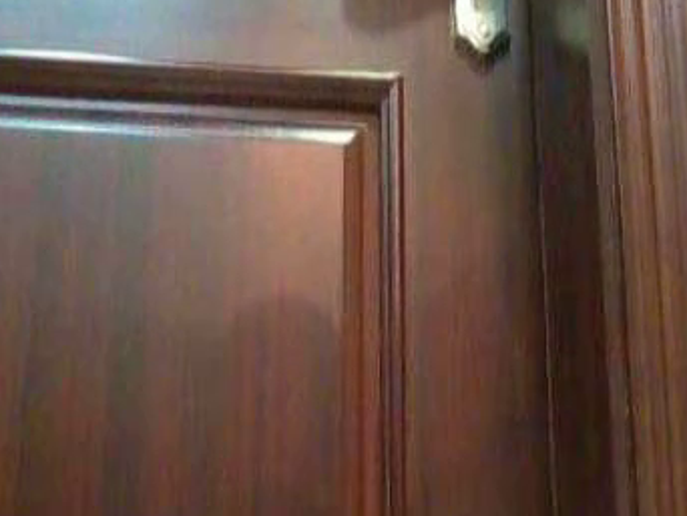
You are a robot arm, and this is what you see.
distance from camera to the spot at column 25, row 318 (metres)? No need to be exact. Approximately 0.47 m.
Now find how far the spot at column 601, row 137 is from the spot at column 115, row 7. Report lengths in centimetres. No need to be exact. Approximately 36 cm.
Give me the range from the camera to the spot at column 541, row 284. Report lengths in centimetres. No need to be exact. Approximately 50 cm.
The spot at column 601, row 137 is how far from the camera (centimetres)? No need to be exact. Approximately 43 cm.
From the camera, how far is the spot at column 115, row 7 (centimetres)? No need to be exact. Approximately 52 cm.
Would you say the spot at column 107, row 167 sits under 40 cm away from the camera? Nope.
